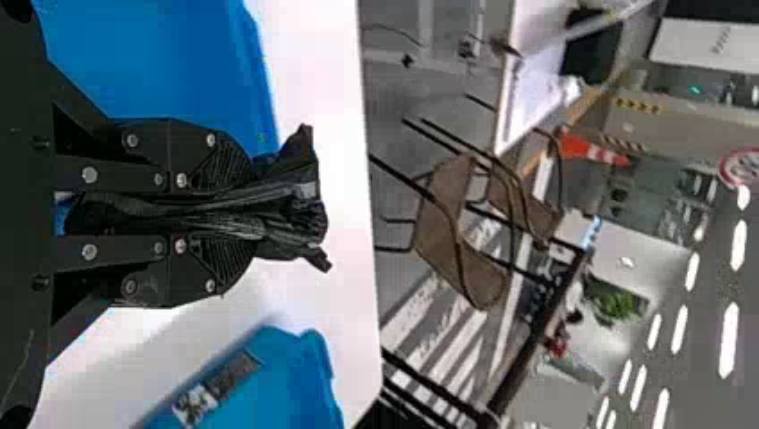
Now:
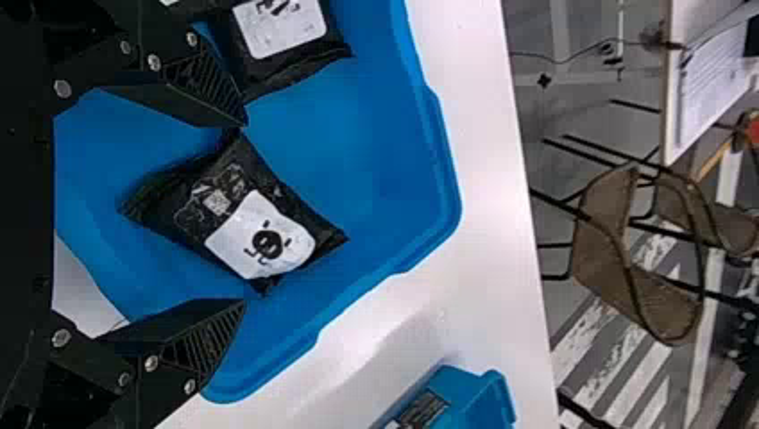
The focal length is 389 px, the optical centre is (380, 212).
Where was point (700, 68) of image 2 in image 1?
[528, 77]
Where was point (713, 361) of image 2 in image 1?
[514, 325]
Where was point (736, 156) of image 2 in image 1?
[549, 161]
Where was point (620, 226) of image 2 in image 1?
[458, 208]
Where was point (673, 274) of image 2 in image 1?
[495, 253]
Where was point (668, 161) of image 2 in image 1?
[497, 152]
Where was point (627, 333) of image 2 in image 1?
[455, 302]
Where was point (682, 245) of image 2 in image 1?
[503, 229]
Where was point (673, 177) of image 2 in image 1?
[503, 170]
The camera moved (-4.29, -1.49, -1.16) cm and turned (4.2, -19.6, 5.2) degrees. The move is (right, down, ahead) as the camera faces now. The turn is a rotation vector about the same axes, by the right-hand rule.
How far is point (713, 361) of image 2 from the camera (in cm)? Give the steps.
Same point in image 1: (514, 325)
Lens distortion: small
Without the rotation = (514, 325) rotated by (-4.2, 19.6, -5.2) degrees = (712, 363)
Shift in y = 363 - 361 = 2 px, too small to triangulate
Depth by eye ≈ 522.9 cm
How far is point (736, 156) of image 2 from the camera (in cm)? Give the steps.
Same point in image 1: (549, 161)
Lens distortion: small
Without the rotation = (549, 161) rotated by (-4.2, 19.6, -5.2) degrees = (735, 155)
Shift in x = 735 - 736 = -1 px, too small to triangulate
Depth by eye ≈ 387.4 cm
